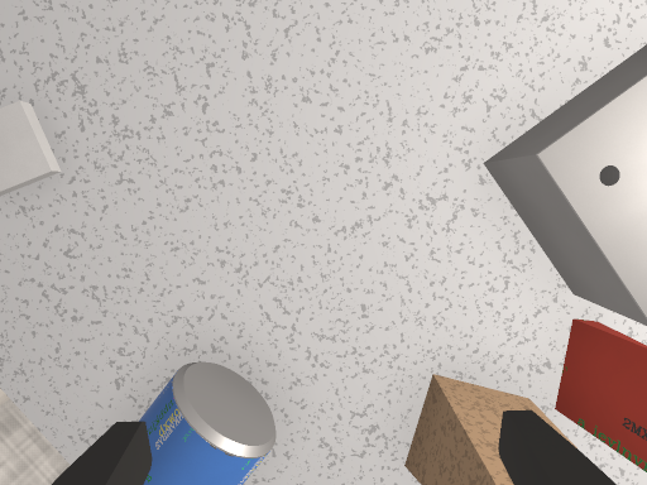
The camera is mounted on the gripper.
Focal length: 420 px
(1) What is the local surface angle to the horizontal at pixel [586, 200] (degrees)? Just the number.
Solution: 0
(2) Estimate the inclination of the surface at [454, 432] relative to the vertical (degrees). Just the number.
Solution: 0
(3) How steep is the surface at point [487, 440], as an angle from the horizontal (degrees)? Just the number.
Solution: 90
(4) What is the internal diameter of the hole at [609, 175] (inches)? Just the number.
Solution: 0.4
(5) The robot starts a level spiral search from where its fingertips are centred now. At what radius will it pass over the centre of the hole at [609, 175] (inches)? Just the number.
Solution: 5.9
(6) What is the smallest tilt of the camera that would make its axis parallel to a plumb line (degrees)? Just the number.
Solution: 7
